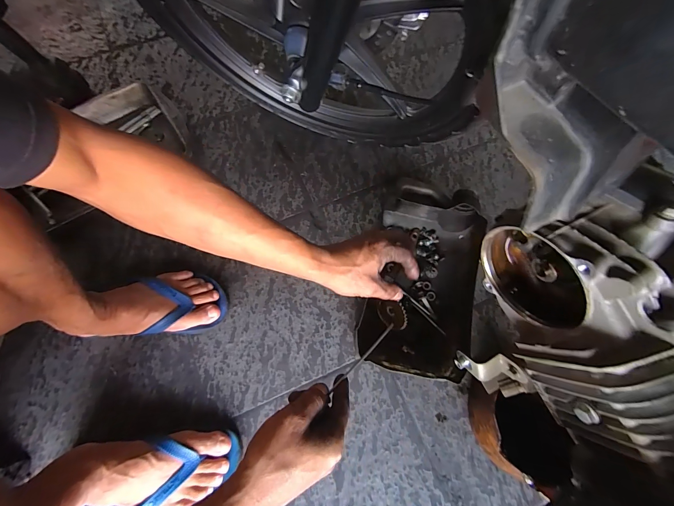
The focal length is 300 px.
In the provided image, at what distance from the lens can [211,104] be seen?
2.230ft

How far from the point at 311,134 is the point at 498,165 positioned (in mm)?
408

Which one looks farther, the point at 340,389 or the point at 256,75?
the point at 256,75

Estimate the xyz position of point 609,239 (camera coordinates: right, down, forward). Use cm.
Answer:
(15.9, -0.8, 17.6)

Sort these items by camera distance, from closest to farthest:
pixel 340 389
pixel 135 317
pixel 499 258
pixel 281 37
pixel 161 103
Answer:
pixel 499 258 < pixel 340 389 < pixel 281 37 < pixel 135 317 < pixel 161 103

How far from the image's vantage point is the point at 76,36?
73.7cm

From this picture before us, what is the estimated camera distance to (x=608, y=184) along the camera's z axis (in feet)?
0.51

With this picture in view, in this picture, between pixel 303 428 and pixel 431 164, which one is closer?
pixel 303 428

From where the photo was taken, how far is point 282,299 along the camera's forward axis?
543 millimetres

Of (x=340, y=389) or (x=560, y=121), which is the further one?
(x=340, y=389)

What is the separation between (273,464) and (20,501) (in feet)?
0.75

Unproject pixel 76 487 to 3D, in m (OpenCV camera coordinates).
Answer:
(-0.293, 0.264, 0.338)

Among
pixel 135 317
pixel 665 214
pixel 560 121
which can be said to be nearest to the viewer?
pixel 560 121

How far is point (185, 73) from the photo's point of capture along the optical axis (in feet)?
2.33

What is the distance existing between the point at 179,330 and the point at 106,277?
18.6 cm

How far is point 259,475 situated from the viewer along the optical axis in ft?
0.81

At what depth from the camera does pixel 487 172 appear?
2.080 feet

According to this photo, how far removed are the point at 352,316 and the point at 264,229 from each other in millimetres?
269

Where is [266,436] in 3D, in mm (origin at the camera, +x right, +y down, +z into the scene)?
(-62, 163, 266)

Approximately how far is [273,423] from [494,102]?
29.1 cm

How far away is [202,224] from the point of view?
0.31 meters

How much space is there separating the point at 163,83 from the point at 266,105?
29.8 cm

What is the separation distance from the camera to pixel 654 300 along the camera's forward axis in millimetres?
169
